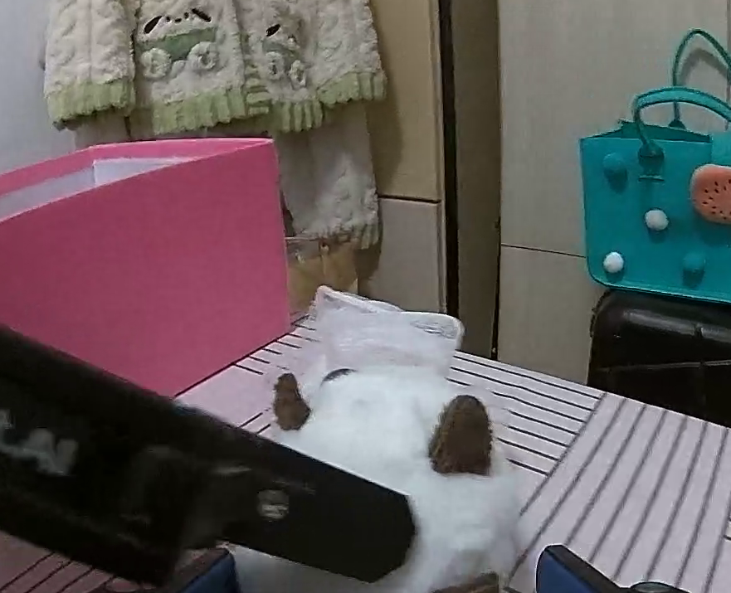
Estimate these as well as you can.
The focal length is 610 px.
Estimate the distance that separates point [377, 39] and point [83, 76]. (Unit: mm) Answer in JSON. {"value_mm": 562}
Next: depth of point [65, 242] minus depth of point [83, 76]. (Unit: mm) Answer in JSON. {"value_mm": -539}
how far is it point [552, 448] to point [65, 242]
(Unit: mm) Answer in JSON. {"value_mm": 213}
